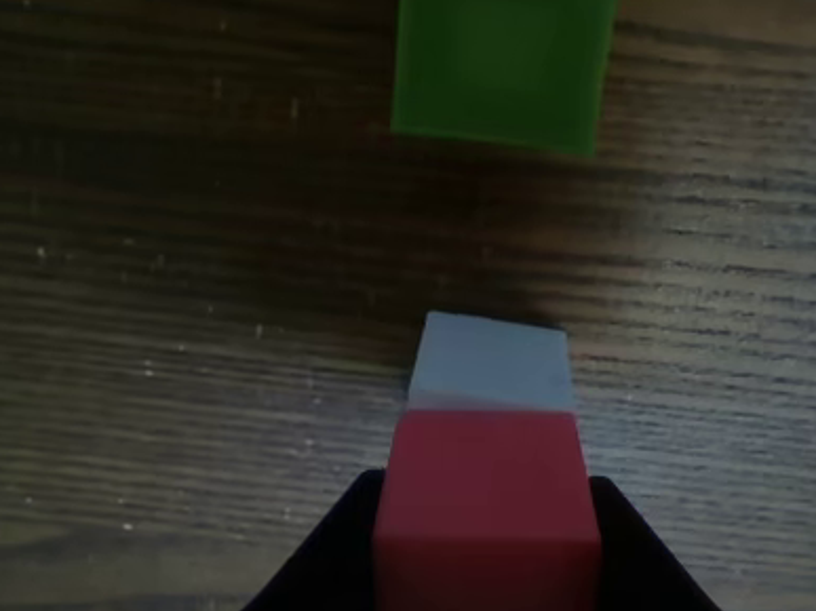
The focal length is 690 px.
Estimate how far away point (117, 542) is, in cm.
15.0
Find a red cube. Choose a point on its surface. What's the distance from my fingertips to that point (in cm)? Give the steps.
Where the fingertips would meet: at (477, 517), depth: about 9.6 cm
Red cube: at (483, 527), depth: about 7.5 cm
Forward = object depth - fingertip depth = 7.5 - 9.6 = -2.1 cm
Right of the fingertips: about 0.1 cm
Down from the fingertips: about -0.7 cm
Distance = sqrt(forward^2 + right^2 + down^2) = sqrt((-2.1)^2 + 0.1^2 + (-0.7)^2) = 2.2 cm
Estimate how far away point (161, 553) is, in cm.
15.1
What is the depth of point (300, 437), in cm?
13.8
